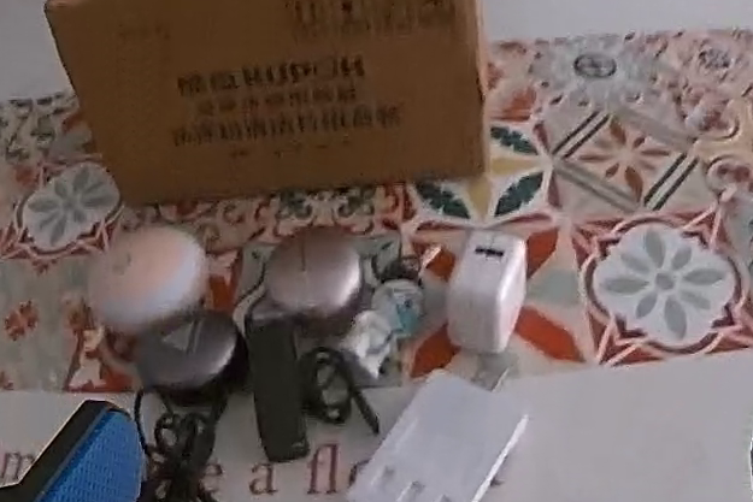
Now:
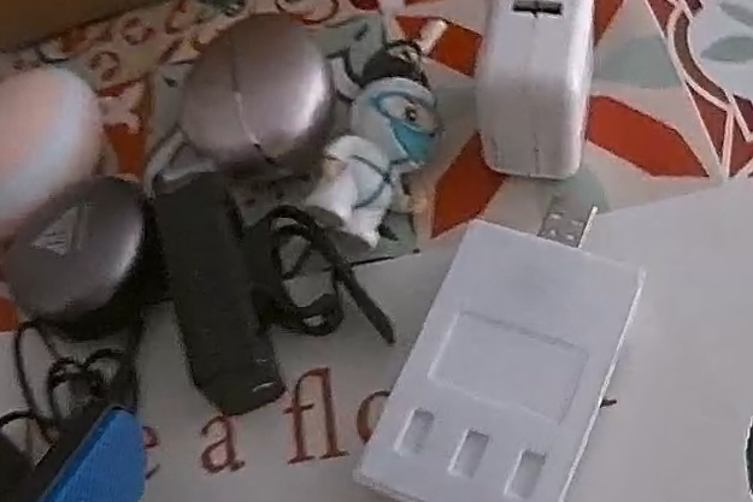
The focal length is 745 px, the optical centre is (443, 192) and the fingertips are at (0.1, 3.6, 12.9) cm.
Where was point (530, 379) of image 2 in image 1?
[452, 460]
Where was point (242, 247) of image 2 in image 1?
[296, 366]
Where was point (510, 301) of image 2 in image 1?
[448, 417]
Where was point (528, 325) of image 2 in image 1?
[456, 431]
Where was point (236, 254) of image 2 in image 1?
[291, 370]
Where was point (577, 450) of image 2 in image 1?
out of view
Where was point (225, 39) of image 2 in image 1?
[299, 236]
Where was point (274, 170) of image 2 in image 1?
[321, 324]
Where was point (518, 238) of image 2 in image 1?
[458, 383]
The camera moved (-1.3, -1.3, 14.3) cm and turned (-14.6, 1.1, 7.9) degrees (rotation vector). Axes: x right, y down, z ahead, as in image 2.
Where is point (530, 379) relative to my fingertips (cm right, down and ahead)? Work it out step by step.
In image 1: (452, 460)
Lens distortion: too large to triangulate
Depth ≈ 17.4 cm
Right of the camera = (x − centre x) × depth ÷ focal length = (530 − 443) × 17.4 ÷ 745 = 2.0 cm
Down from the camera = (y − centre y) × depth ÷ focal length = (379 − 192) × 17.4 ÷ 745 = 4.4 cm
Offset = (right, down, depth) − fingertips = (2.0, 4.4, 17.4) − (0.1, 3.6, 12.9) = (1.9, 0.8, 4.5) cm
Between the fingers? no
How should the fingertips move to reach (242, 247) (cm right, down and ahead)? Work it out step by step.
In image 1: (296, 366)
Lens distortion: small
With the camera's turn undone = (296, 366) rotated by (14.6, -1.1, -7.9) degrees = (297, 193)
Parallax in x = 297 − 242 = 55 px
Pixels from centre = 297 − 443 = -146 px
Depth = (focal length × move right − pixels from centre × move ahead) ÷ parallax = (745 × (-1.3) − (-146) × 14.3) ÷ 55 = (-968.5 − (-2087.8)) ÷ 55 = 1119.3 ÷ 55 = 20.4 cm
Right of the camera ≈ -5.7 cm
Down from the camera ≈ 1.5 cm
Offset = (right, down, depth) − fingertips = (-5.7, 1.5, 20.4) − (0.1, 3.6, 12.9) = (-5.8, -2.1, 7.5) cm
Between the fingers? no
